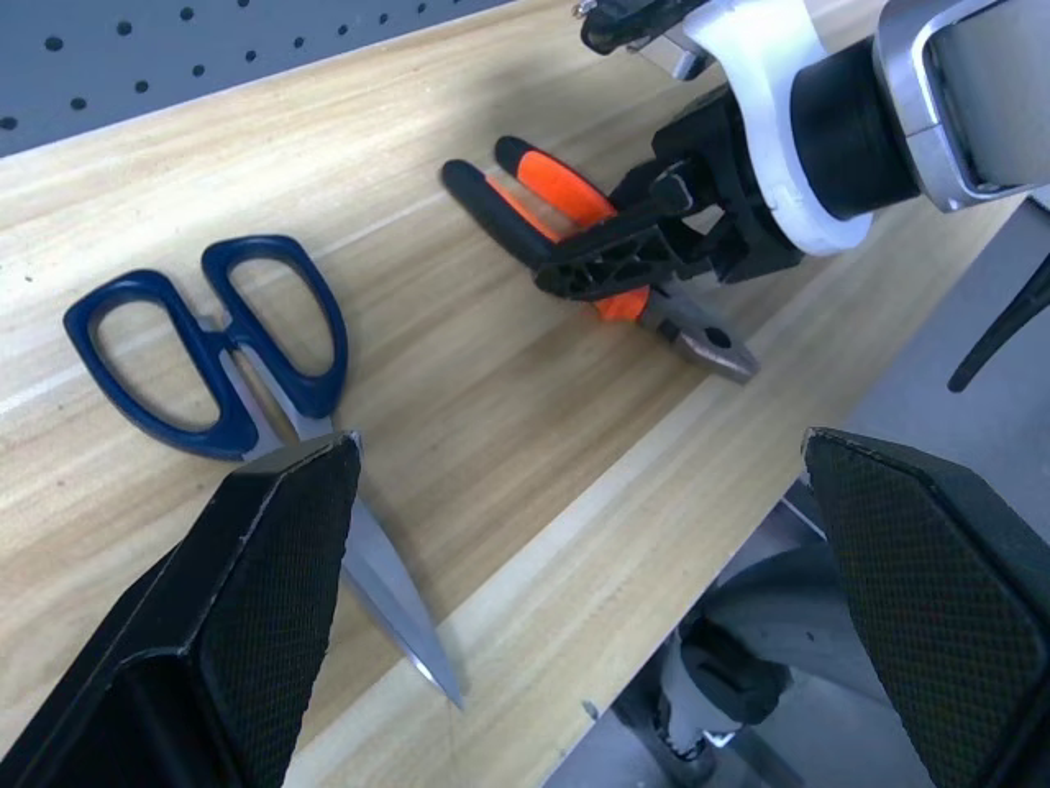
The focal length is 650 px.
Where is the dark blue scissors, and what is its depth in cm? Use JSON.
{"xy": [241, 434], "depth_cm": 20.8}
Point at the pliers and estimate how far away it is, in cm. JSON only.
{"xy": [661, 307], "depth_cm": 27.4}
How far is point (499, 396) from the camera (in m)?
0.256
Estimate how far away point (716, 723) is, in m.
0.584
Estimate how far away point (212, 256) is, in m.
0.238
